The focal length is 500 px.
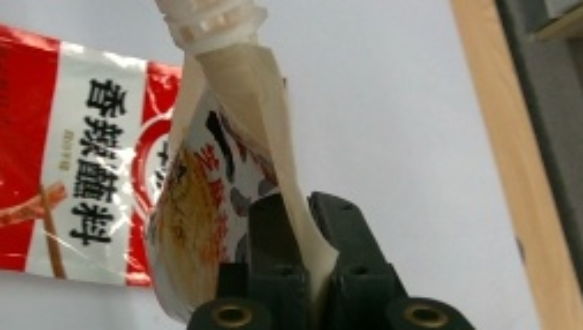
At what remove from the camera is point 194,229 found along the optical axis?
0.471 feet

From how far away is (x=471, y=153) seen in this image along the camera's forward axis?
0.465 metres

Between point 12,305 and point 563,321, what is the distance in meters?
0.480

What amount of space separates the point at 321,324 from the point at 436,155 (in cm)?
38.5

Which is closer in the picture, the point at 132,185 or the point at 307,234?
the point at 307,234

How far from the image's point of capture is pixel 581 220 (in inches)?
56.28

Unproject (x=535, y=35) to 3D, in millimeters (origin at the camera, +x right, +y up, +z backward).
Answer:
(707, 372, -1535)

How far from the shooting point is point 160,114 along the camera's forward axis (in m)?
0.345

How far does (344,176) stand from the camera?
400 millimetres

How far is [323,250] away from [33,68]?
0.934 feet

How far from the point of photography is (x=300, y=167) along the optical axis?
38.5cm

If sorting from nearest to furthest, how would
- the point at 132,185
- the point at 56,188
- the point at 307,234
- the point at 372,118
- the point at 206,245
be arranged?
the point at 307,234
the point at 206,245
the point at 56,188
the point at 132,185
the point at 372,118

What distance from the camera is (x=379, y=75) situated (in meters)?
0.443

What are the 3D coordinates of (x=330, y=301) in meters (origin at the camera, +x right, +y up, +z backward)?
(0.006, -0.022, -0.079)

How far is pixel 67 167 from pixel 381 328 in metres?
0.274

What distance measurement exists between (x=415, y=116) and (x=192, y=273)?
0.332 meters

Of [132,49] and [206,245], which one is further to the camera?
[132,49]

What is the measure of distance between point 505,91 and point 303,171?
0.269 meters

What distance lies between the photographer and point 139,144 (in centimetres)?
32.9

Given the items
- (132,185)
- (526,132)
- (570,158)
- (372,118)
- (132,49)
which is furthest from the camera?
(570,158)

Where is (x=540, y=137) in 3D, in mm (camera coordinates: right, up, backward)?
(688, 74, -1447)

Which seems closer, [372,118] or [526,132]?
[372,118]

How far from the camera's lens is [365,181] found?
40.8 centimetres
